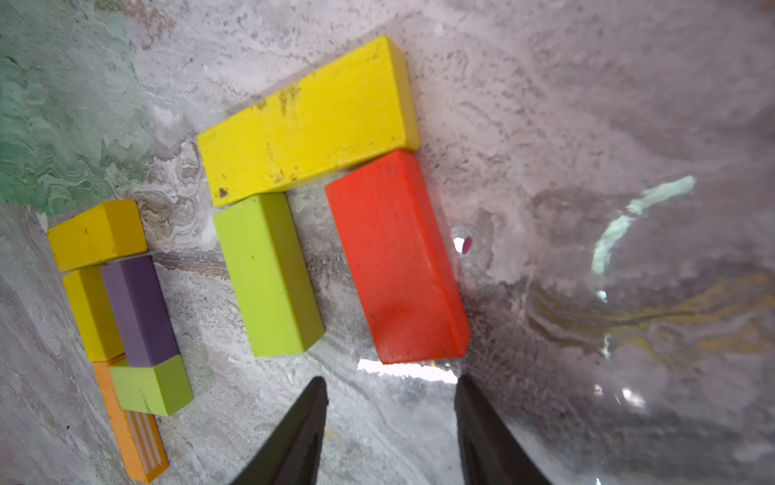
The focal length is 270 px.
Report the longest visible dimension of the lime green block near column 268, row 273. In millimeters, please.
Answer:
60 millimeters
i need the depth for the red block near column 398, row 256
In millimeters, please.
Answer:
83 millimeters
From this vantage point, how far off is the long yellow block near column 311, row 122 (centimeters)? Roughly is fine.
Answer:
9 centimeters
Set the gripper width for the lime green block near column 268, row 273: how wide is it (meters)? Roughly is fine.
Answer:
0.03 meters
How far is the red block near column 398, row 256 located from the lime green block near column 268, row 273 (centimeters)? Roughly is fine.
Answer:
6 centimeters
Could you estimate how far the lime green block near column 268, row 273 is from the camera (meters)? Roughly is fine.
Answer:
0.11 meters
